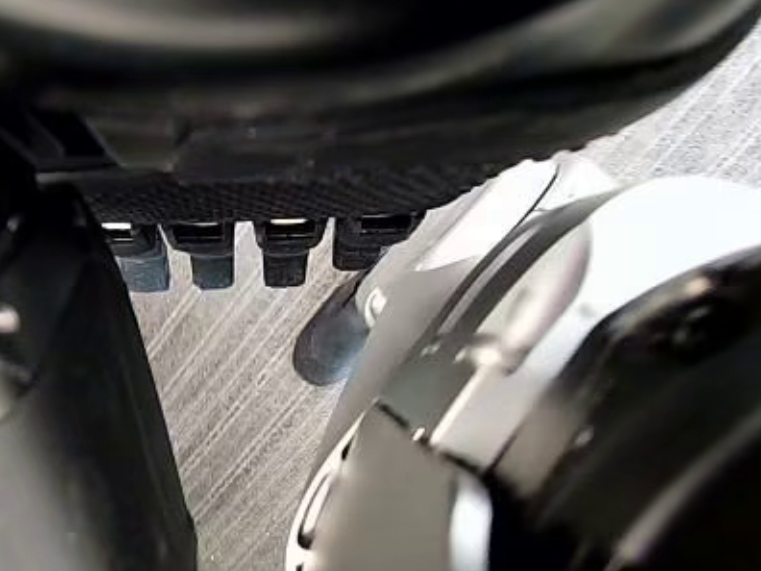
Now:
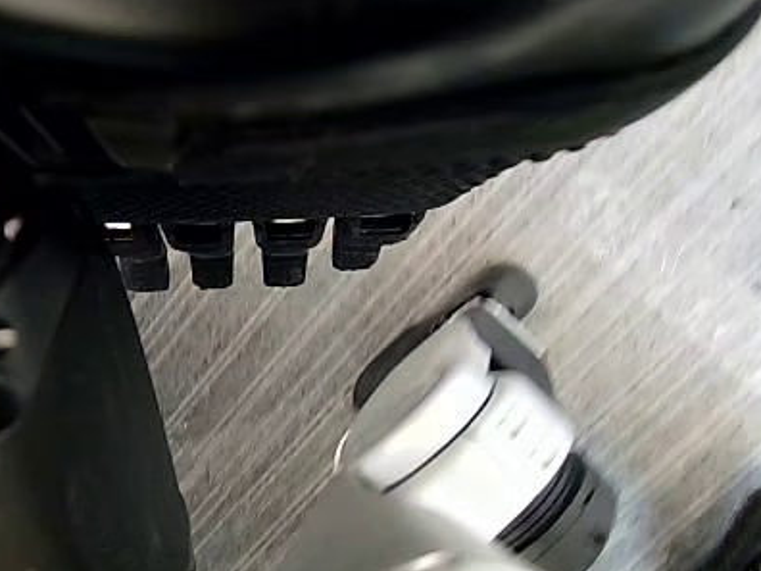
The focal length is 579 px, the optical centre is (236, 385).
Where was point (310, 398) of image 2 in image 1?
[233, 385]
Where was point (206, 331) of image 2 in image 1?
hidden
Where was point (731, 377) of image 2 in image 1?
hidden
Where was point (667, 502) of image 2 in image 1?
hidden
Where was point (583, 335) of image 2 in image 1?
hidden
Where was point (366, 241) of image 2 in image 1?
on the gripper
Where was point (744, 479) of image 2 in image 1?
hidden
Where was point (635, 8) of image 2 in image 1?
on the gripper
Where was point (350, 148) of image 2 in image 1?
on the gripper
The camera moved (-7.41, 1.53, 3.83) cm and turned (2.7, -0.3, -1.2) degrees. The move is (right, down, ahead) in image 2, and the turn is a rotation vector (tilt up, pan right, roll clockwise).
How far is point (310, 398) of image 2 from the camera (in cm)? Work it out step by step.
Match in image 1: (233, 385)
Lens distortion: small
Corrected for the turn = (233, 385) rotated by (-2.7, 0.3, 1.2) degrees = (236, 412)
Disparity in x = 236 − 310 = -74 px
Pixels from centre = 236 − 236 = 0 px
Depth = (focal length × move right − pixels from centre × move ahead) ÷ disparity = (579 × (-7.41) − 0 × 3.83) ÷ (-74) = (-4290.39 − 0) ÷ (-74) = -4290.39 ÷ (-74) = 58.0 cm
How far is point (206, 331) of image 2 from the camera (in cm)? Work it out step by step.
Match in image 1: hidden, so can't triangulate
Depth by eye ≈ 58.9 cm
